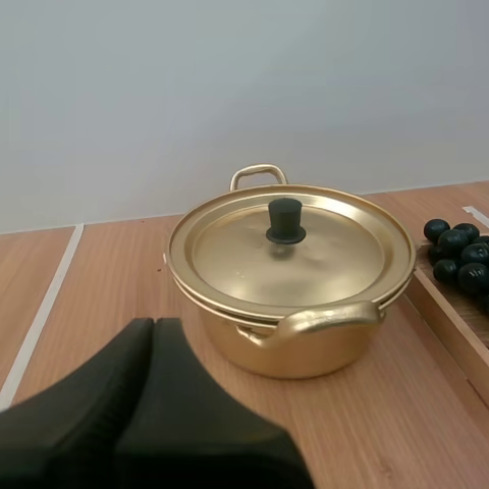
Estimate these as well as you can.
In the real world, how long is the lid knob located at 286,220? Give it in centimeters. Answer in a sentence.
Measured end to end, the lid knob located at 286,220 is approximately 3.2 cm.
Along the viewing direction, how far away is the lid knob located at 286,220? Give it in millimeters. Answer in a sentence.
The distance between the lens and the lid knob located at 286,220 is 269 mm.
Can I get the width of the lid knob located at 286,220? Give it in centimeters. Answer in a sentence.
The lid knob located at 286,220 is roughly 2.1 cm across.
